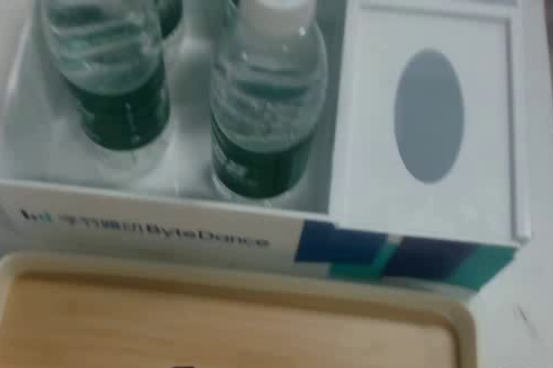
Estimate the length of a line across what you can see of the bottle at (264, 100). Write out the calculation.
Physical size ≈ 5.8 cm
Opposite edges: (210, 100), (325, 100)
Apparent size = 325 − 210 = 115 px
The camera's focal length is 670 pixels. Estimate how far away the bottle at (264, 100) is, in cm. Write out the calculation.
Depth = focal length × physical size ÷ apparent size = 670 × 5.8 ÷ 115 = 33.8 cm
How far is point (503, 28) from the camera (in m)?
0.414
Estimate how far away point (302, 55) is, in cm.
30.9
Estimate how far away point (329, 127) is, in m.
0.406
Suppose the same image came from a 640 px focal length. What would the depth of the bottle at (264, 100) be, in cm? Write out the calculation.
Depth = focal length × physical size ÷ apparent size = 640 × 5.8 ÷ 115 = 32.3 cm
